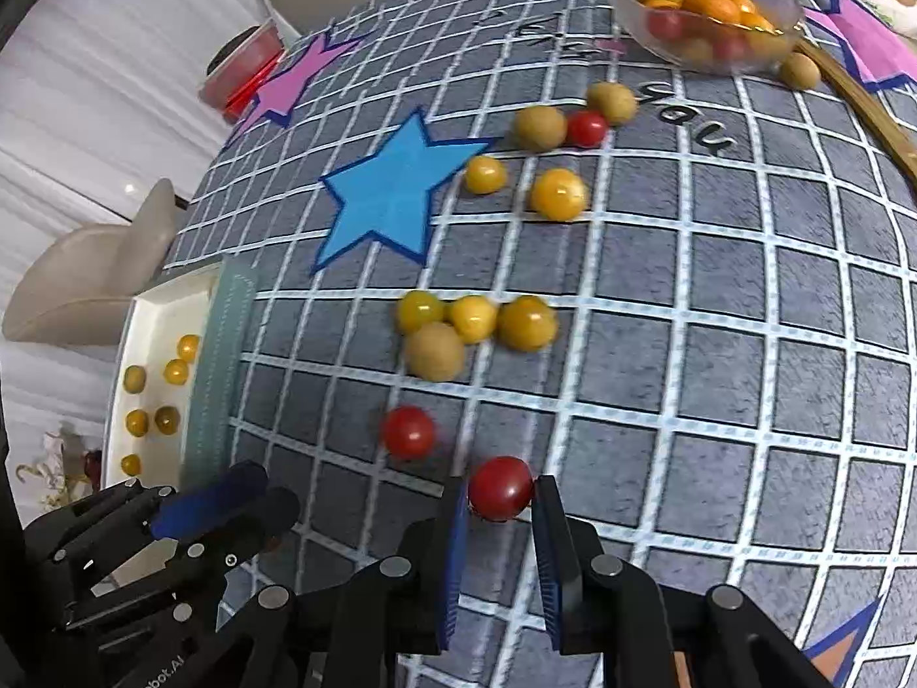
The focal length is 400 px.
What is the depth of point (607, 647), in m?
0.064
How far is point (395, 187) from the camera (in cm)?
21.3
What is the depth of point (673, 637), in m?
0.065
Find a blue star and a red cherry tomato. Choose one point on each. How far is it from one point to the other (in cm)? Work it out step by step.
Blue star: at (385, 191), depth ~ 21.5 cm
Red cherry tomato: at (501, 486), depth ~ 11.8 cm
Offset in the image plane ~ 16.2 cm
Depth offset = 21.5 - 11.8 = 9.7 cm
Total distance = sqrt(offset in the image plane**2 + depth offset**2) = sqrt(16.2**2 + 9.7**2) = 18.9 cm
